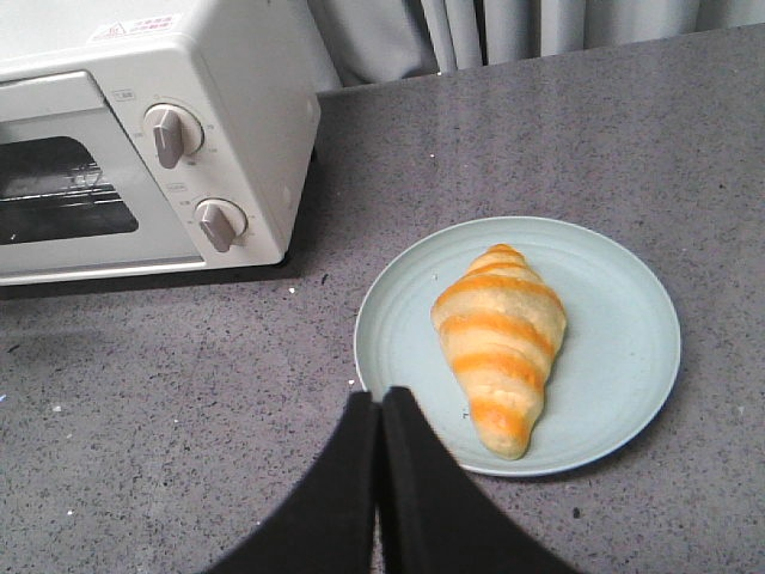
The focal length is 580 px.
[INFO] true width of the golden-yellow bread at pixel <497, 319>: 0.076 m.
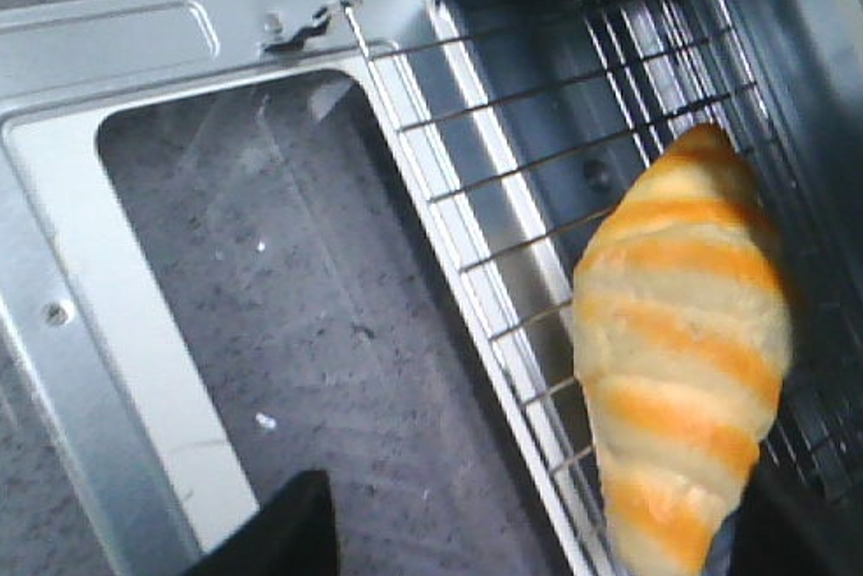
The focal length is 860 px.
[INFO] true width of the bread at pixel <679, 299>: 0.070 m.
